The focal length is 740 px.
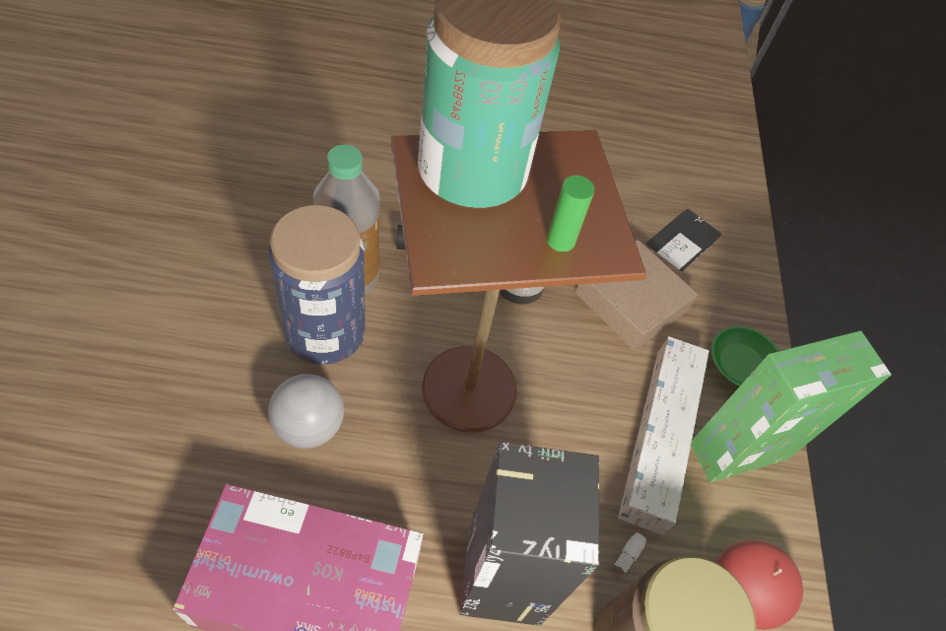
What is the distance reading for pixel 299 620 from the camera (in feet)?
1.770

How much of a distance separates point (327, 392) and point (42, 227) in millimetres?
390

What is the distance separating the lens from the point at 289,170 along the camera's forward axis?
86.7 cm

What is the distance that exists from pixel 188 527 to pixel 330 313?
0.219 metres

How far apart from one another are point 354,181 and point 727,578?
17.39 inches

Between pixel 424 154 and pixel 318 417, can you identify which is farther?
pixel 318 417

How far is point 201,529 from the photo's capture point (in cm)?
63.3

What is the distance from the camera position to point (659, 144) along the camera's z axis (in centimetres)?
96.3

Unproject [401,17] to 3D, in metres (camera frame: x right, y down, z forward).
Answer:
(-0.101, -0.423, 1.047)

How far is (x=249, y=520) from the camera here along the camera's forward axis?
575 millimetres

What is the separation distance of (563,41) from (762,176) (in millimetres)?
341

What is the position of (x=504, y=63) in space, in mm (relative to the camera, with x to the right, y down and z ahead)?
(17, -135, 397)

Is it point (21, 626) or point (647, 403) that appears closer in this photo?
point (21, 626)

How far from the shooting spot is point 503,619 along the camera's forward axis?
2.017ft

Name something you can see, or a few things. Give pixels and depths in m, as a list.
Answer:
- cylinder (570, 213): 0.453 m

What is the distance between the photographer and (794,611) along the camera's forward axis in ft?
1.977

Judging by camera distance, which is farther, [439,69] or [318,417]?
[318,417]

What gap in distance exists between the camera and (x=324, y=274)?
610mm
